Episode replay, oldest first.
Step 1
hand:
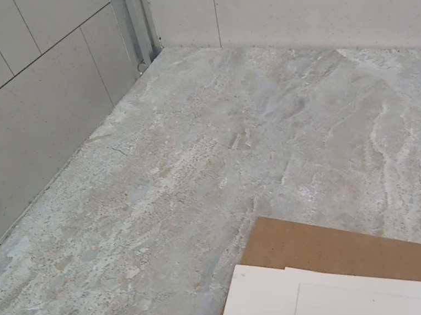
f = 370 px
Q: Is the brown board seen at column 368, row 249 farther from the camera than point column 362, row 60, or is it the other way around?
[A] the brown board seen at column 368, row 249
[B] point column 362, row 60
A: B
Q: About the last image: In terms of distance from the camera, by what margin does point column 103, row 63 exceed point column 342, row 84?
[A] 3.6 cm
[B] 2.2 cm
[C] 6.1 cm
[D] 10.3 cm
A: D
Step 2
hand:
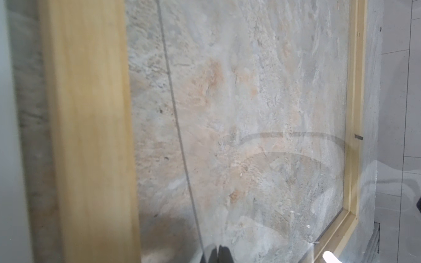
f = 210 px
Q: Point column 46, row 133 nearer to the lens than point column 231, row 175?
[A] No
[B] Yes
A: B
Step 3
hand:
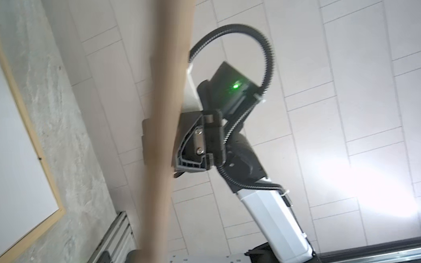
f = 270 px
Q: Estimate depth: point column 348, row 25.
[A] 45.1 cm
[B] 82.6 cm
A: B
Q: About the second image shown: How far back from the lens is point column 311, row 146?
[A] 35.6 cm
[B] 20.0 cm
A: B
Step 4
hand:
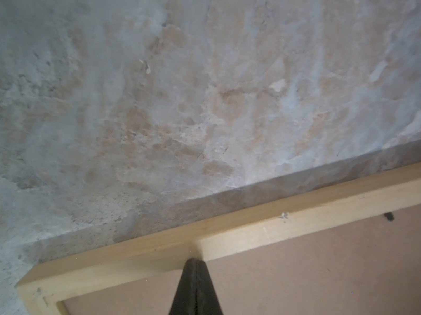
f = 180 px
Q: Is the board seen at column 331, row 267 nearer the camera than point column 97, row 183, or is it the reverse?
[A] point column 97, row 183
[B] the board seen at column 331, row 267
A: A
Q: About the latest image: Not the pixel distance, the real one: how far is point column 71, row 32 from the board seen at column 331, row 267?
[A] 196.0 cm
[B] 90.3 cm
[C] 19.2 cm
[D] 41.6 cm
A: C
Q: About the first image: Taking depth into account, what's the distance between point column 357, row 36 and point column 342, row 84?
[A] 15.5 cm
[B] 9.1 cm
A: B
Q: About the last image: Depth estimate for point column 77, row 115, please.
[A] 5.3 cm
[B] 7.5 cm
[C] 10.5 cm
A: B
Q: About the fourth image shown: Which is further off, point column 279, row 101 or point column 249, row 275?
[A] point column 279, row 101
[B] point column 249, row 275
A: B
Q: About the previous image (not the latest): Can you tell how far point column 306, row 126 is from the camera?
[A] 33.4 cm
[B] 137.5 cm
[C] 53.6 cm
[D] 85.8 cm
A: D
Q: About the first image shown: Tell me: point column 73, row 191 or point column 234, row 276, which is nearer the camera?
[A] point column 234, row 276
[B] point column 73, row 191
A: A
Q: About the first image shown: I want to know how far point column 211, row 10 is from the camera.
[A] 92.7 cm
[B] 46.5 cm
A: B
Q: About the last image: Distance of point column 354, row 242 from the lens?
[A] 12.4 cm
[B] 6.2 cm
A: A
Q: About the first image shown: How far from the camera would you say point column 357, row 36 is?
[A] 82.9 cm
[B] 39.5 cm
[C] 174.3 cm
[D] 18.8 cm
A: B
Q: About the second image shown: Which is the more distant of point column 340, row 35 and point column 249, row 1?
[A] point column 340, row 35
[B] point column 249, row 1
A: A
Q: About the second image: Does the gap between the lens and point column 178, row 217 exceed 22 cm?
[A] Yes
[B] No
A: B
